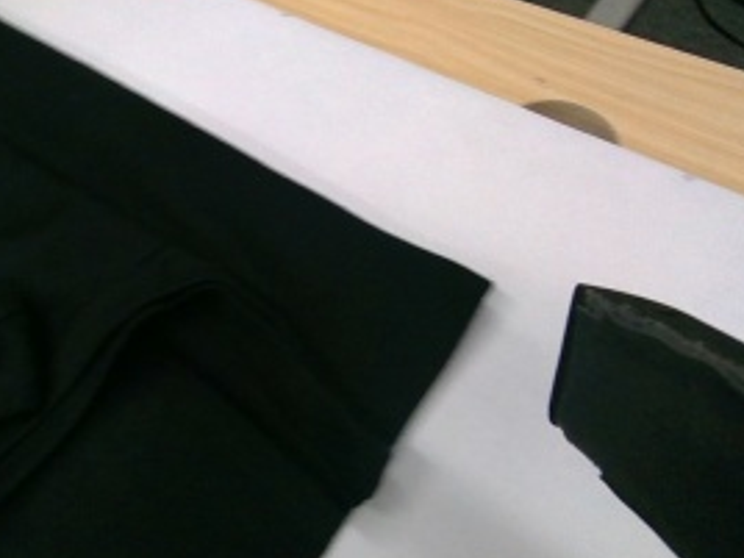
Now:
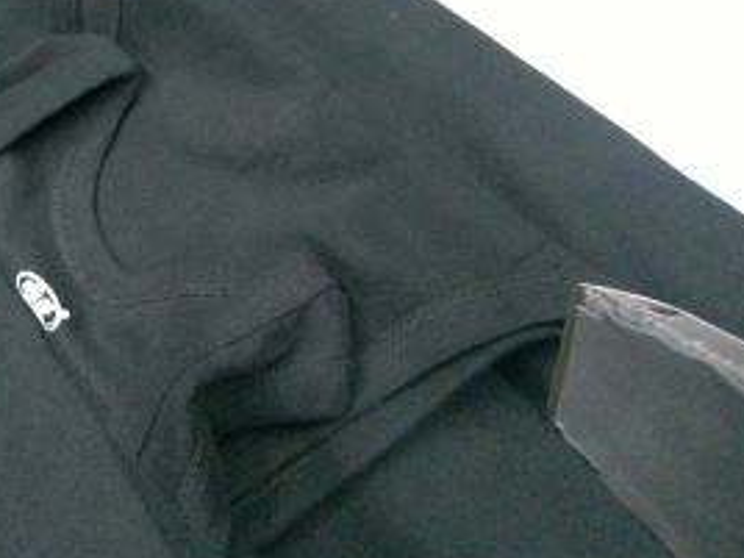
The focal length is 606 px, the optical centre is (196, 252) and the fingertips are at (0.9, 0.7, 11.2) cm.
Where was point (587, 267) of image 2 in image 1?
[193, 257]
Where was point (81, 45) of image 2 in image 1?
out of view
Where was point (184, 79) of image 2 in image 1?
out of view
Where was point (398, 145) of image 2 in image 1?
[68, 197]
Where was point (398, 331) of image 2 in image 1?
[70, 334]
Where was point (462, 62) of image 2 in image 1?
[123, 122]
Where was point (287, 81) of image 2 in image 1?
out of view
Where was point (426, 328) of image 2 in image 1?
[85, 327]
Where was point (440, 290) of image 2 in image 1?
[93, 296]
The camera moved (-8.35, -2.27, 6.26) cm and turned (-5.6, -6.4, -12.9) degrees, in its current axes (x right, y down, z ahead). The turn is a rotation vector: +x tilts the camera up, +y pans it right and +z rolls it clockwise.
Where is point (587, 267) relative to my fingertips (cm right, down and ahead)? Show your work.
Match in image 1: (193, 257)
Lens distortion: small
With the camera's turn undone = (193, 257) rotated by (5.6, 6.4, 12.9) degrees = (266, 205)
Parallax in x = 266 - 587 = -321 px
Pixels from centre = 266 - 196 = 70 px
Depth = (focal length * move right - pixels from centre * move ahead) / parallax = (606 * (-8.35) - 70 * 6.26) / (-321) = (-5060.1 - 438.2) / (-321) = -5498.3 / (-321) = 17.1 cm
Right of the camera = (x - centre x) * depth / focal length = (587 - 196) * 17.1 / 606 = 11.0 cm
Down from the camera = (y - centre y) * depth / focal length = (267 - 252) * 17.1 / 606 = 0.4 cm
Offset = (right, down, depth) - fingertips = (11.0, 0.4, 17.1) - (0.9, 0.7, 11.2) = (10.1, -0.3, 5.9) cm
Between the fingers? no
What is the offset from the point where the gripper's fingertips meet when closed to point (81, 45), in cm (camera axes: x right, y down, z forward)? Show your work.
Match in image 1: out of view, so can't triangulate
Estimated depth: about 23.1 cm
Right of the camera = (x - centre x) * depth / focal length = (81 - 196) * 23.1 / 606 = -4.4 cm
Down from the camera = (y - centre y) * depth / focal length = (45 - 252) * 23.1 / 606 = -7.9 cm
Offset = (right, down, depth) - fingertips = (-4.4, -7.9, 23.1) - (0.9, 0.7, 11.2) = (-5.3, -8.6, 11.9) cm
Between the fingers? no
